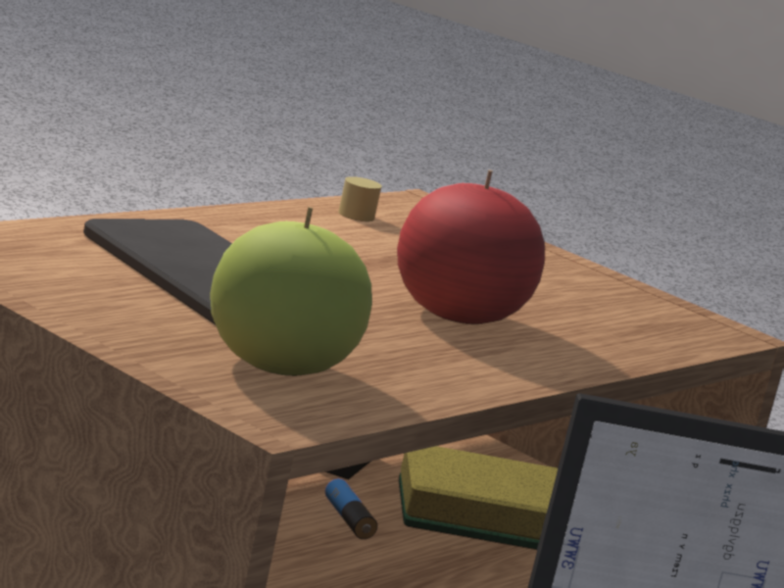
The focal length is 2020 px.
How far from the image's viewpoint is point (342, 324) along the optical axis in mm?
928

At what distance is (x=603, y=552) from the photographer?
90.3 cm

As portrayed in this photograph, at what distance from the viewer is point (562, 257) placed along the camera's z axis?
1275 mm

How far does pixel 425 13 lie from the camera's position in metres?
4.869

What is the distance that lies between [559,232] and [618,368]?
200.0 cm

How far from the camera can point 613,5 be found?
181.13 inches

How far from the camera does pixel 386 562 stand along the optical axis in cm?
110.2

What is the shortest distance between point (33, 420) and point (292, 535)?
0.671 ft

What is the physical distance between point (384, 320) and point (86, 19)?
9.623 feet

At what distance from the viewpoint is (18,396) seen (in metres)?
0.963

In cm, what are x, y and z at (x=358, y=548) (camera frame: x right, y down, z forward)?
(-1.9, 14.0, 111.2)

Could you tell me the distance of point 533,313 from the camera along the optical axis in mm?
1143

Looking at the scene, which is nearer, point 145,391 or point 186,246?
point 145,391

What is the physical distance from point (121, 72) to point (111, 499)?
2641mm

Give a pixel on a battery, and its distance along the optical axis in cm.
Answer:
(351, 509), 113.0 cm

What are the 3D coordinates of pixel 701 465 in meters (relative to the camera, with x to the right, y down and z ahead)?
(0.136, 0.075, 0.892)

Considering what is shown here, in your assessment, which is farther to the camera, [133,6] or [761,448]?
[133,6]

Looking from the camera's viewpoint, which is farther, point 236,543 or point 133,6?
point 133,6
